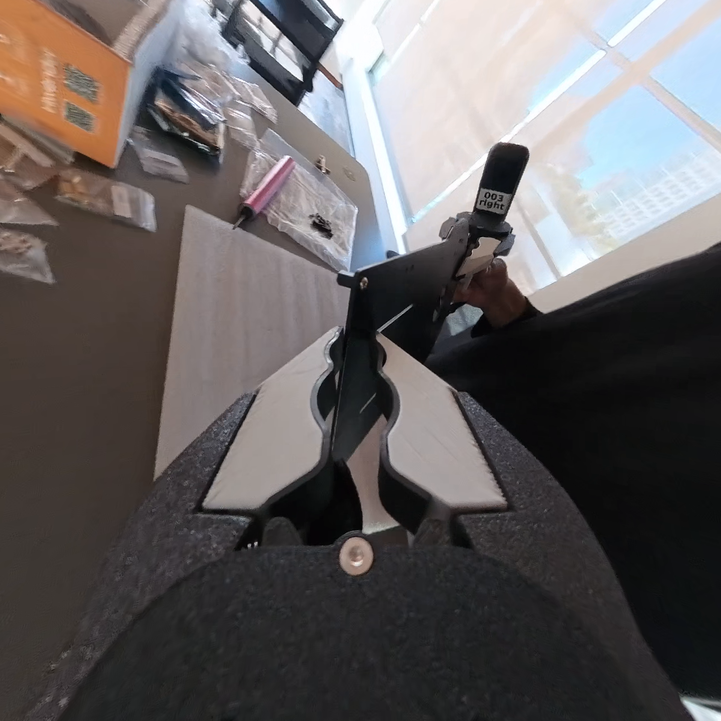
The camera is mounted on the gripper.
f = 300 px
The surface at (x=46, y=293) is at a depth of 19.3 centimetres.
For the surface at (x=350, y=215) versus the surface at (x=308, y=296), the deeper object is the surface at (x=350, y=215).
Depth-wise, of the surface at (x=24, y=105) and the surface at (x=712, y=105), the nearer is the surface at (x=24, y=105).
The surface at (x=650, y=259) lies at roughly 133.6 centimetres from the camera.
